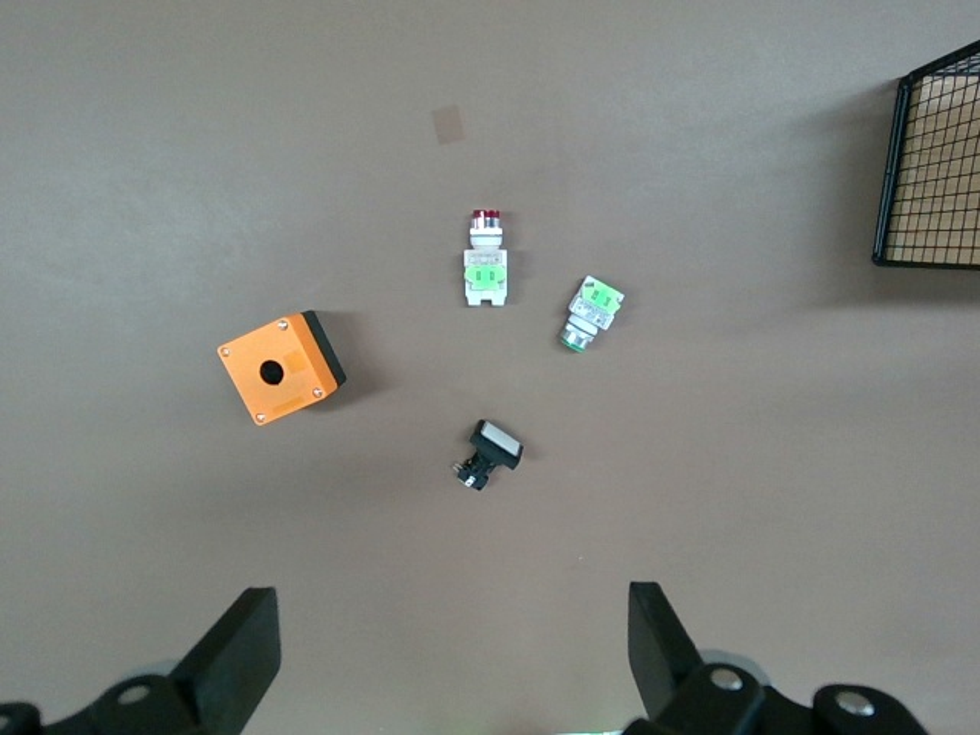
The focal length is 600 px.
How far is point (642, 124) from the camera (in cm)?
51.2
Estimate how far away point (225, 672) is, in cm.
12.0
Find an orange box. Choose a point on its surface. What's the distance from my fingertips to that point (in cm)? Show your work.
Where the fingertips would meet: pixel (457, 598), depth: about 16.4 cm
Orange box: pixel (284, 368), depth: about 50.7 cm
Forward = object depth - fingertip depth = 50.7 - 16.4 = 34.3 cm
Right of the fingertips: about -17.0 cm
Down from the fingertips: about -6.7 cm
Total distance = sqrt(forward^2 + right^2 + down^2) = sqrt(34.3^2 + (-17.0)^2 + (-6.7)^2) = 38.9 cm
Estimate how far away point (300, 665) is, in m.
0.65
